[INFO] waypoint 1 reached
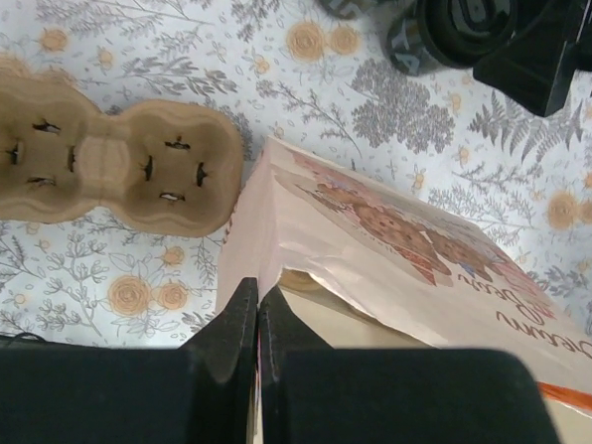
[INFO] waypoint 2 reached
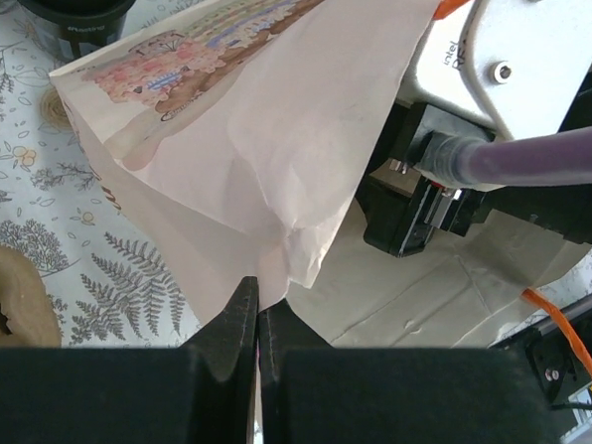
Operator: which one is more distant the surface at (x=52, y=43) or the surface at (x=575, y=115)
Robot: surface at (x=52, y=43)
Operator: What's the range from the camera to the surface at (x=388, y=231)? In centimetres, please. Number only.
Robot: 17.0
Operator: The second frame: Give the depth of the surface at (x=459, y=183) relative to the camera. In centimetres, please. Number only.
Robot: 10.5
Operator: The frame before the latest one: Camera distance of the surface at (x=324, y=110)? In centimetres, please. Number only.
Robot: 44.0
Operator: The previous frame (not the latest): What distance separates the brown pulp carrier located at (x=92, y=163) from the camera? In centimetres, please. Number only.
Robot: 31.7
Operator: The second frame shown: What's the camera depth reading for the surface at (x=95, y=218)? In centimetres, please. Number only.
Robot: 33.5
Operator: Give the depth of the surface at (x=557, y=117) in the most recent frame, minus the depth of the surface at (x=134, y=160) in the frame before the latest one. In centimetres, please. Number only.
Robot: -22.4
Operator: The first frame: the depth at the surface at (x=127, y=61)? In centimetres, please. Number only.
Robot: 38.3
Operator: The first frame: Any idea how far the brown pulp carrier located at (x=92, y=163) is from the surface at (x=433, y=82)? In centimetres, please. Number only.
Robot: 35.7
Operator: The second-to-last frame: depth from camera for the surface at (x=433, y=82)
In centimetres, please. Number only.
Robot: 47.2
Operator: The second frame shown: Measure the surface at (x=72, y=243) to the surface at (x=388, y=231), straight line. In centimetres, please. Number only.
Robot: 26.4
